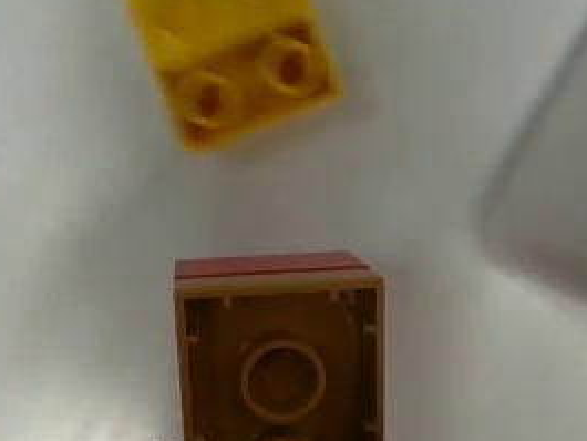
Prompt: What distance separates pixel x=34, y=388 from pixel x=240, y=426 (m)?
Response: 0.065 metres

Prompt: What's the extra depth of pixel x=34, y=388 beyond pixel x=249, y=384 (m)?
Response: 0.047 metres

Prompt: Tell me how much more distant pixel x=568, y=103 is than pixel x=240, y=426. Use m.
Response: 0.049 metres

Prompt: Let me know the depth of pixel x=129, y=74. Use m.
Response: 0.179 metres

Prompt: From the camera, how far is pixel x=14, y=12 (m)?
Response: 0.177 metres

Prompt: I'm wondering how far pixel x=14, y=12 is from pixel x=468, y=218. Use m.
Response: 0.099 metres

